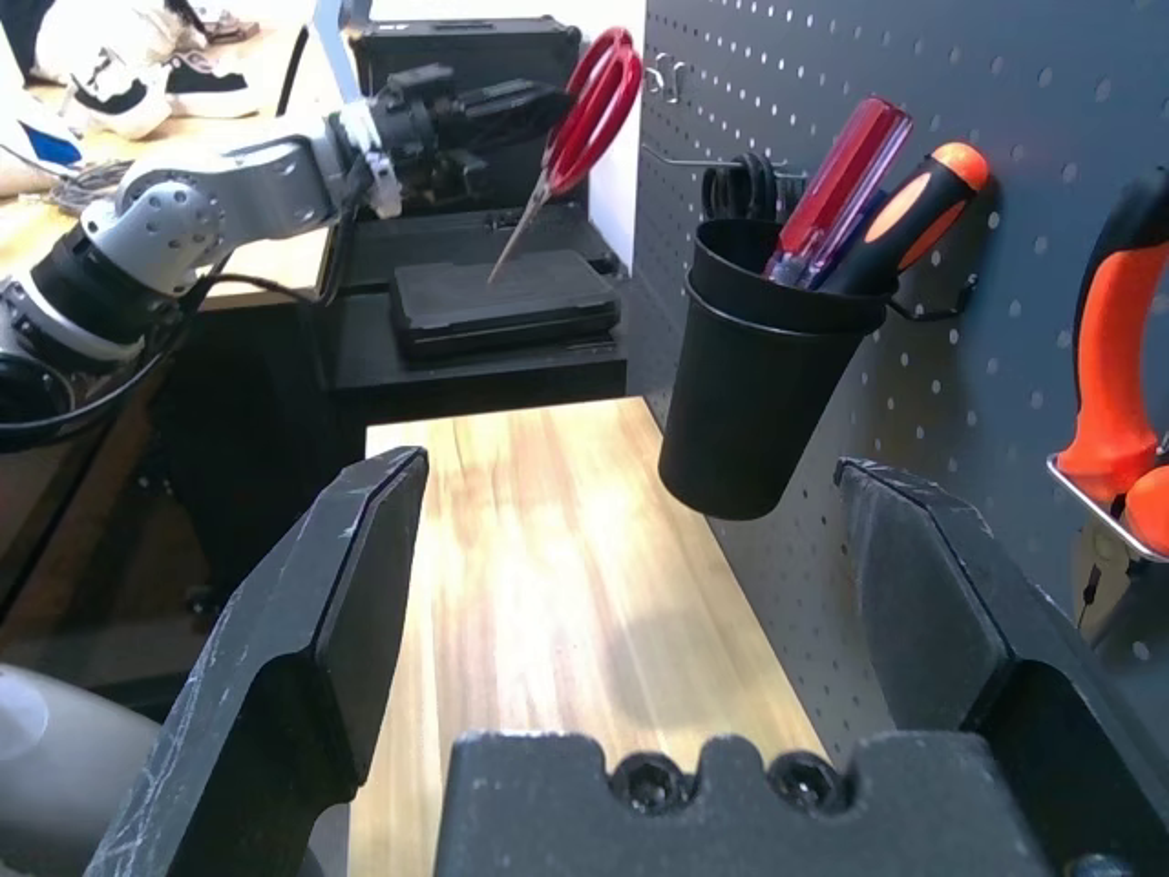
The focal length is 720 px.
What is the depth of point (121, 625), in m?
1.261
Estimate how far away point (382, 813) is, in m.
0.407
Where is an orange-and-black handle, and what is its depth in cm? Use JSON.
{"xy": [925, 209], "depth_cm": 25.9}
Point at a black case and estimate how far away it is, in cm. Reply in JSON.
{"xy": [503, 304], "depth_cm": 106.6}
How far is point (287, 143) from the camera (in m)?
0.355
